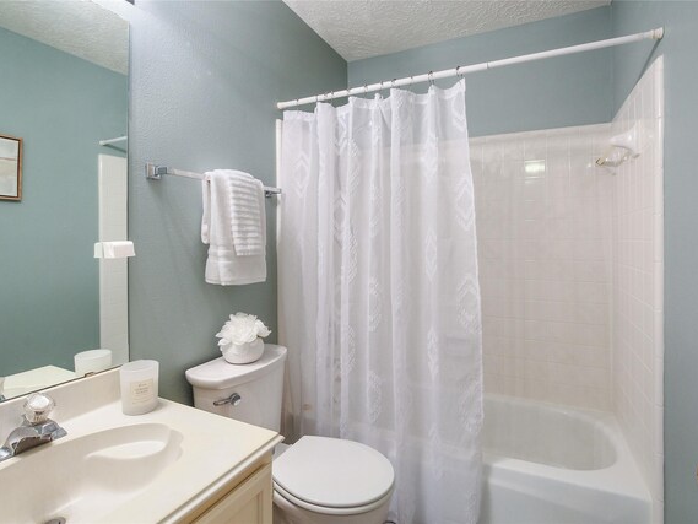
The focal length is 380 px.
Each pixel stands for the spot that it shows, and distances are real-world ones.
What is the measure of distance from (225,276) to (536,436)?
1872mm

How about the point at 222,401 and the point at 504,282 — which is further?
the point at 504,282

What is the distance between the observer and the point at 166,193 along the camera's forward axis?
1305 millimetres

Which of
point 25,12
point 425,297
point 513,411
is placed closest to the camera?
point 25,12

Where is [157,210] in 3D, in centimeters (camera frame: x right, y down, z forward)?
(-65, -18, 128)

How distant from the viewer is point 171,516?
664 millimetres

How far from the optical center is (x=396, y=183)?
1.50 metres

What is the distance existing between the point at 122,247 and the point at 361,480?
42.3 inches

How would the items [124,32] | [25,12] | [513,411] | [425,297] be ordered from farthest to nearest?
1. [513,411]
2. [425,297]
3. [124,32]
4. [25,12]

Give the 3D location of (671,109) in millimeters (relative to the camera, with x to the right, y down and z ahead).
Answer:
(992, -468, 1156)

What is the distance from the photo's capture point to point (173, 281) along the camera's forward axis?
1339 millimetres

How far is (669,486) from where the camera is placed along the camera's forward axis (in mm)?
1198

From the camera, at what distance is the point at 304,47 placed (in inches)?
81.3

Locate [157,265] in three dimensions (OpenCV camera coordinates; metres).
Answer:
(-0.65, 0.01, 1.28)

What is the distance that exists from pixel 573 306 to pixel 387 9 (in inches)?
72.9

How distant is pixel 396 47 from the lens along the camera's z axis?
2.34 m

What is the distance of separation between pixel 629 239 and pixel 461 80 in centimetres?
101

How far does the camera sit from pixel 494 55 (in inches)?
85.6

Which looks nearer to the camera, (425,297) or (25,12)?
(25,12)

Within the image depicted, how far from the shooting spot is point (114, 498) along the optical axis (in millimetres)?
880

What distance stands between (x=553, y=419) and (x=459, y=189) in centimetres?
146

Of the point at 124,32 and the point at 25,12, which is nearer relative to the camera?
the point at 25,12

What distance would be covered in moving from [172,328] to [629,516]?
1.74 m
